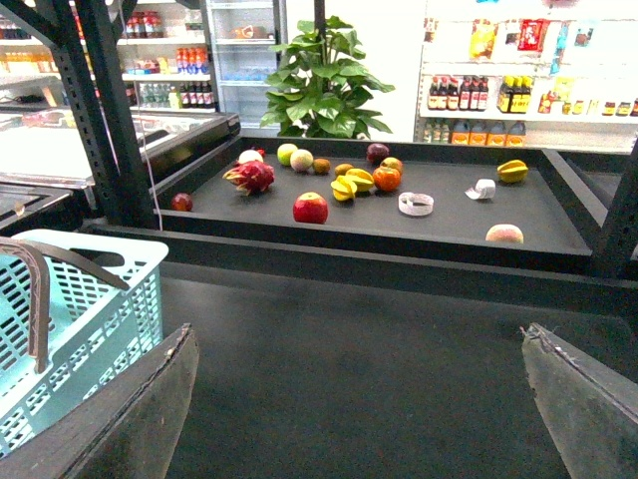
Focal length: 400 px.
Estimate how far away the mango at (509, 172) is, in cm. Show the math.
Actual span ≈ 9.7 cm
Edges: (496, 172), (527, 172)
Span in pixels = 527 − 496 = 31 px
Depth = focal length × actual span / span in pixels = 400 × 9.7 / 31 = 125.2 cm
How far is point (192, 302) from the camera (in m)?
0.791
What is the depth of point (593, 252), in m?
0.748
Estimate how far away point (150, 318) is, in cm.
59.1
